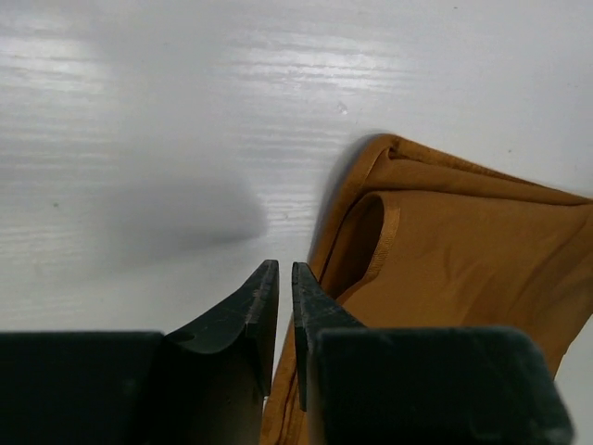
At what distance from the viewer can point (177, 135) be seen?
0.14 meters

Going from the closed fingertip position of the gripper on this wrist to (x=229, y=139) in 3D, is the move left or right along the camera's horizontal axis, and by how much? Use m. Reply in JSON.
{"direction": "left", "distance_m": 0.023}

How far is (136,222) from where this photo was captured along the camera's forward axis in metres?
0.15

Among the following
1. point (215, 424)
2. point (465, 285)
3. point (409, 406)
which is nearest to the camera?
point (409, 406)

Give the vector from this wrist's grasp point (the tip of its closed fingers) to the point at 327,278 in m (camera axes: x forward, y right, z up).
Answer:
(0.037, 0.020, -0.010)

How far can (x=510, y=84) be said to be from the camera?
0.19 meters

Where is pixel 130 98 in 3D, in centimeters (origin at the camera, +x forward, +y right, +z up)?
(13.1, -6.2, 4.7)

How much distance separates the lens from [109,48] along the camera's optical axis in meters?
0.12

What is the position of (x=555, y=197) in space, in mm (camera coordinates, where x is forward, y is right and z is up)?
(227, 162, 19)

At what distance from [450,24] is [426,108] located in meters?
0.04

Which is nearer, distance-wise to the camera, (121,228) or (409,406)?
(409,406)

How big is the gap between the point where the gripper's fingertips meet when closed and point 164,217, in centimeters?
5.5

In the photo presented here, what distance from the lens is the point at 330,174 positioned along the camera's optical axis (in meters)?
0.17

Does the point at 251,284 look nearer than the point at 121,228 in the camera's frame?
Yes

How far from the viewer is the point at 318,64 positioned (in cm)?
15.0

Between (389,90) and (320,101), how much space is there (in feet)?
0.11

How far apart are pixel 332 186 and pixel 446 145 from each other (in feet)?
0.22

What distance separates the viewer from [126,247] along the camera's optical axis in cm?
15.1

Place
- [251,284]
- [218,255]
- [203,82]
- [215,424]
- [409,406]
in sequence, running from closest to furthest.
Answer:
[409,406] → [215,424] → [251,284] → [203,82] → [218,255]

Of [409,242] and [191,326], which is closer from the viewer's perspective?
[191,326]

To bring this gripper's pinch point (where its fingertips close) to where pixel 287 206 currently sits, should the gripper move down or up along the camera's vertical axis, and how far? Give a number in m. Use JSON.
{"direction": "up", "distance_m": 0.026}

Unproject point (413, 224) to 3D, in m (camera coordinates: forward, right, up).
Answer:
(0.186, 0.059, 0.002)

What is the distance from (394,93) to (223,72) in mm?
78

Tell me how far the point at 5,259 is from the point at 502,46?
23.9cm

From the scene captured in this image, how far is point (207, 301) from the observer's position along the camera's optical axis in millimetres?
174

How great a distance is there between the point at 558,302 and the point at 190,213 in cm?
28.0

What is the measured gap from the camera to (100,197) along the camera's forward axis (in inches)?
5.51
